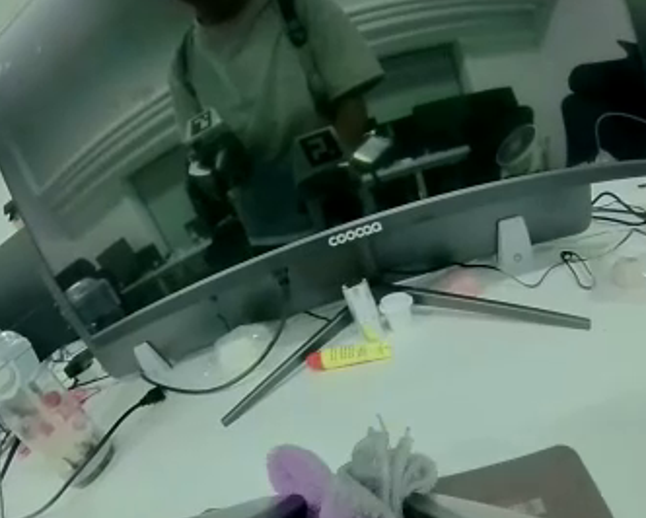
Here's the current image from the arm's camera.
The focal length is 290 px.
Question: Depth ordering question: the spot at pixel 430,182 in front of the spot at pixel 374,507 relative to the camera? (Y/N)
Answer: N

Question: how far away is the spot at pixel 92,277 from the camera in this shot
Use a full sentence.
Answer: From where the picture was taken, the spot at pixel 92,277 is about 26.6 centimetres away.

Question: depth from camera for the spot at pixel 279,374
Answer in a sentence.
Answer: The distance between the camera and the spot at pixel 279,374 comes out to 26.9 centimetres.

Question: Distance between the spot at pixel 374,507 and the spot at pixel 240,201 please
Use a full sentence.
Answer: The estimated distance from the spot at pixel 240,201 to the spot at pixel 374,507 is 22.7 centimetres.

